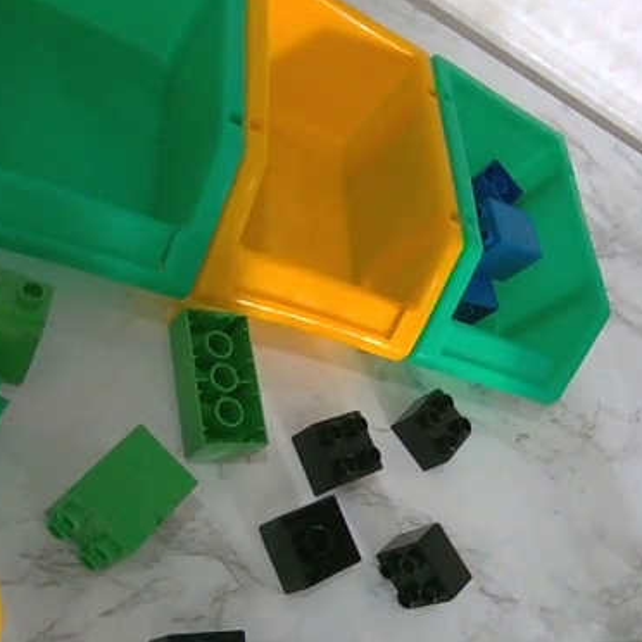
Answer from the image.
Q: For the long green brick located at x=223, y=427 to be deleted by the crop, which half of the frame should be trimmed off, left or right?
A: Left
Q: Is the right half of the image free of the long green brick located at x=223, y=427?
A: Yes
